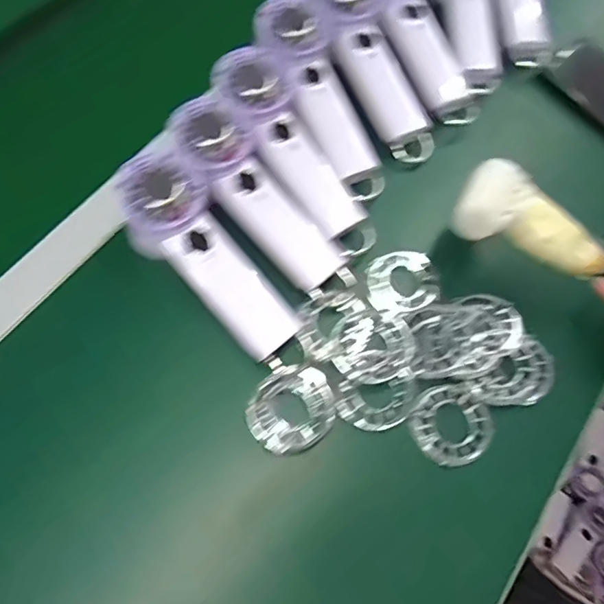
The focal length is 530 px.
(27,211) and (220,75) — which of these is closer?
(220,75)

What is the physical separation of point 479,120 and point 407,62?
3.54 inches

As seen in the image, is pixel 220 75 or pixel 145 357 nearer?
pixel 220 75

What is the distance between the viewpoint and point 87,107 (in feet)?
2.610

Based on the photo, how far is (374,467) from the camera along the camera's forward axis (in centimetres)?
76.5

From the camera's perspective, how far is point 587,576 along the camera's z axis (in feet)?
2.988

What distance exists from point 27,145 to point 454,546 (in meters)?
0.835

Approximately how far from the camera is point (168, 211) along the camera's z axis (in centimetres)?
38.8

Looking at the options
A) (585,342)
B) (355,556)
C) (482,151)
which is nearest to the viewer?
(482,151)

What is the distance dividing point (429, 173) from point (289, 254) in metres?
0.181

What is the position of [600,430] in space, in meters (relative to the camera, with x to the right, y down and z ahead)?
(0.619, 0.266, 1.089)

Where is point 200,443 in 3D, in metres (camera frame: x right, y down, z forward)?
(-0.147, 0.204, 0.761)

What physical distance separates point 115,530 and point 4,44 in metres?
0.682

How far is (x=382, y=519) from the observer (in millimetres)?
748

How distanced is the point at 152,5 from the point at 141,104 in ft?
0.458

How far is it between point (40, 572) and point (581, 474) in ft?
3.047

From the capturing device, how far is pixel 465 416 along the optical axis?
1.302 feet

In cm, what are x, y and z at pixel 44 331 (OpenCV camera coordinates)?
(-34.8, 3.9, 70.8)

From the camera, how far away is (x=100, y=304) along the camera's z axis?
0.760m

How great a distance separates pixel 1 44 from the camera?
740 mm

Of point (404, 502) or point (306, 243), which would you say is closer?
point (306, 243)

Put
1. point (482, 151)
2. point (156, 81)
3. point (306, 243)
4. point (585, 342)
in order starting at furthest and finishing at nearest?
1. point (156, 81)
2. point (585, 342)
3. point (482, 151)
4. point (306, 243)

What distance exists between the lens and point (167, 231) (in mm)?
391
